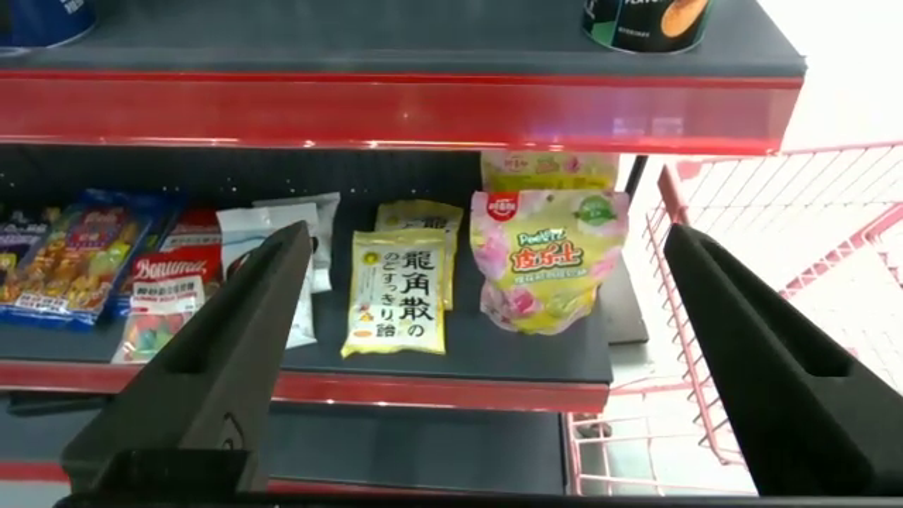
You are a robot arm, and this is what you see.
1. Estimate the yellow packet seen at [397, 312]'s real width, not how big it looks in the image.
around 12.1 centimetres
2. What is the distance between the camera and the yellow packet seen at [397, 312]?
around 60.9 centimetres
